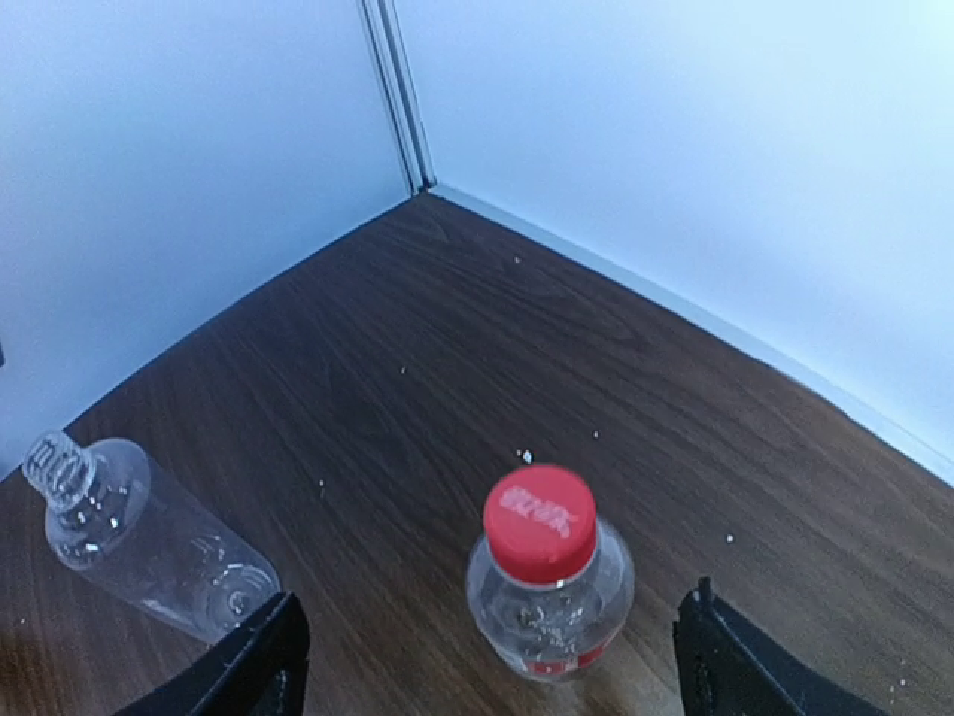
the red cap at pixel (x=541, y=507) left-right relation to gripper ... Right.
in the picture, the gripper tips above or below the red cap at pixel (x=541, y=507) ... Below.
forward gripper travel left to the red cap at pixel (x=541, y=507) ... 3.7 centimetres.
